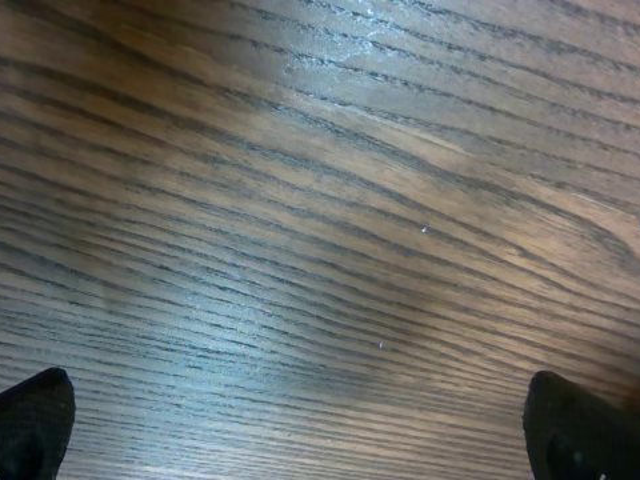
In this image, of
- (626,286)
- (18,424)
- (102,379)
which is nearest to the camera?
(18,424)

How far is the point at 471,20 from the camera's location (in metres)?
0.098

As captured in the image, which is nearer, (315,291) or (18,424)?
(18,424)

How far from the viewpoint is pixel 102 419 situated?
0.404ft

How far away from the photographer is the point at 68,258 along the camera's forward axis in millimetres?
102

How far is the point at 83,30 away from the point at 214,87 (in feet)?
0.090

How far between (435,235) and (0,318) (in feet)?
0.378

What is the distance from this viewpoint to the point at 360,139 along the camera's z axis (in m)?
0.104

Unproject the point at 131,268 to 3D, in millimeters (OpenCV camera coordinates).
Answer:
(-47, 7, 106)

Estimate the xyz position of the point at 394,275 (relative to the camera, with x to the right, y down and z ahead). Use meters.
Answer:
(0.020, 0.010, 0.122)

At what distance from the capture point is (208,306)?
0.115 metres

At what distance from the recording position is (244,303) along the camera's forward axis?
117 millimetres

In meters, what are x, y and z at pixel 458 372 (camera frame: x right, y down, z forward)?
(0.045, 0.043, 0.143)

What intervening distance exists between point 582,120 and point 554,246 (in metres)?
0.036

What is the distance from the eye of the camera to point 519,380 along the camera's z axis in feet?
0.493

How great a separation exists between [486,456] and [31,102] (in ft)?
0.598

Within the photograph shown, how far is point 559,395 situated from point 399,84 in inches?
2.84

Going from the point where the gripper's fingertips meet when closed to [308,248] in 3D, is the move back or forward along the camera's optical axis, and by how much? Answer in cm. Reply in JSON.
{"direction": "forward", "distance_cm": 1.9}

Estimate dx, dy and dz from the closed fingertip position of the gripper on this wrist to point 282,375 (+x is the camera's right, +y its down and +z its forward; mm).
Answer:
(-5, 7, 35)

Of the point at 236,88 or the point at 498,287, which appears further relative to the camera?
the point at 498,287

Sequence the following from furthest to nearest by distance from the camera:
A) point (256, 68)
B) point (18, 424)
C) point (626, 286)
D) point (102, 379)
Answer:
point (626, 286) > point (102, 379) > point (256, 68) > point (18, 424)

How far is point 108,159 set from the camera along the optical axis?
94 mm

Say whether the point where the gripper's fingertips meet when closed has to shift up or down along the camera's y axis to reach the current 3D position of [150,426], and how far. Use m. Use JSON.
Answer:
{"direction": "down", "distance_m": 0.023}

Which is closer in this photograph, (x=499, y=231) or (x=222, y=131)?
(x=222, y=131)

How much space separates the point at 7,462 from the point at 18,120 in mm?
66

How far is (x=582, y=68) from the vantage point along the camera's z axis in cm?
10.8

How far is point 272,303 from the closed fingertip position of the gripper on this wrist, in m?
0.029
